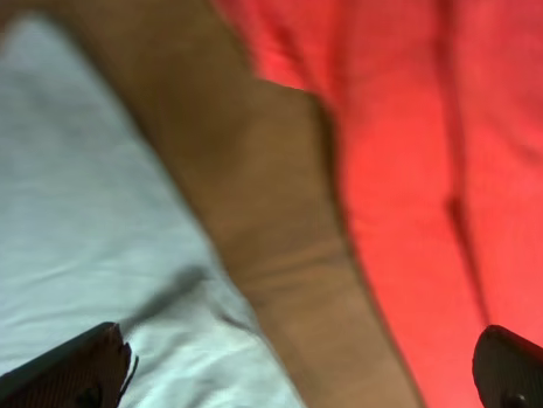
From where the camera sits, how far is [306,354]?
21.1 centimetres

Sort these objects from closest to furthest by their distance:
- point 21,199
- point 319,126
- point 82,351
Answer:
point 82,351 → point 319,126 → point 21,199

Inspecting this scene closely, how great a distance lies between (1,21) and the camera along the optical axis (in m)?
0.20

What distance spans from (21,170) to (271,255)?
0.14 m

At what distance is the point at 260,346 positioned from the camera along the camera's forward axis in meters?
0.21

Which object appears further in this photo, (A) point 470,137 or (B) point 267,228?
(B) point 267,228

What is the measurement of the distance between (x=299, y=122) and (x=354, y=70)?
38mm

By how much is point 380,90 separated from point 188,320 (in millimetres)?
157

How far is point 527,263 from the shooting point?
0.606ft

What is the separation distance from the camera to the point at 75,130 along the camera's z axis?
0.20 m

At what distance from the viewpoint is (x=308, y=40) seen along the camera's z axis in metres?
0.17

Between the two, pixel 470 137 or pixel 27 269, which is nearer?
pixel 470 137

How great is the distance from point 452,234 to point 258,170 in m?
0.10

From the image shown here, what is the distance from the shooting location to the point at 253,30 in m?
0.17

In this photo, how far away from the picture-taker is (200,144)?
19.8 centimetres

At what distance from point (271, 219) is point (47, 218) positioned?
12.2 cm

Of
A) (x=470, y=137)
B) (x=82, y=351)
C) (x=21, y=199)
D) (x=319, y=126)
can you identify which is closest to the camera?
(x=82, y=351)

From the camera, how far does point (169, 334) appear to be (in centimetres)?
21.7

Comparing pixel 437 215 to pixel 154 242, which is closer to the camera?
pixel 437 215

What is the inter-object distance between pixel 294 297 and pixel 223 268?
0.137ft

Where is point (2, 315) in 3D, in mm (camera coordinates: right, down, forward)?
(-152, 63, 226)

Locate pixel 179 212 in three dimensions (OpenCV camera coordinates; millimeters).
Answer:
(-48, 4, 205)

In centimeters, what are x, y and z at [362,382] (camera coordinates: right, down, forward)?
(5.2, 10.1, 21.0)
